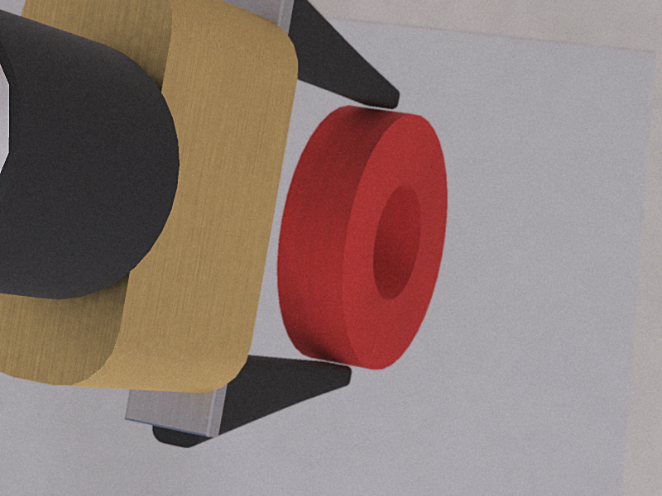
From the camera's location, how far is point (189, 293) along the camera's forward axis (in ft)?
1.639

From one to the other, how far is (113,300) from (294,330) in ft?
0.470

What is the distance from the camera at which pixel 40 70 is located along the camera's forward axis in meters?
0.423

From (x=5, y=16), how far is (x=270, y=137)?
4.22 inches

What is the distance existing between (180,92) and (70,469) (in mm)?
480

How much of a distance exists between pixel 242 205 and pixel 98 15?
0.060 meters

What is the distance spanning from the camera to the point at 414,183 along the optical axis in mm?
631

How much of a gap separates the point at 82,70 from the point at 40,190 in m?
0.030

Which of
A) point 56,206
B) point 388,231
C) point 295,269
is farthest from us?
point 388,231

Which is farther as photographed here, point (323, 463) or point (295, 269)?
point (323, 463)

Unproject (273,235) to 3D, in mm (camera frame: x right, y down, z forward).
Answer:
(-24, -5, 966)

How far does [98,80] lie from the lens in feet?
1.458

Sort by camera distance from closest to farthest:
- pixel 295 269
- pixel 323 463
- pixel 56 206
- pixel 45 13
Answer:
1. pixel 56 206
2. pixel 45 13
3. pixel 295 269
4. pixel 323 463

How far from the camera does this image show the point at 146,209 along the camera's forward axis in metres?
0.459

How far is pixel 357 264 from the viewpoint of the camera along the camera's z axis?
1.980ft

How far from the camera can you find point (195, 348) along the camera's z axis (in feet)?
1.664

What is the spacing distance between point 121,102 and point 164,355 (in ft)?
0.226

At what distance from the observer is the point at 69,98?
1.409 ft

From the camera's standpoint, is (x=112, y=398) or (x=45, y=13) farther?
(x=112, y=398)

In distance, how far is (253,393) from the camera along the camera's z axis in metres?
0.566

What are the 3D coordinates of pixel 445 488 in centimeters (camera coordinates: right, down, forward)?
(4.7, 9.8, 93.8)

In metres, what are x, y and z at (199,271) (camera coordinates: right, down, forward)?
(-0.029, 0.005, 0.503)
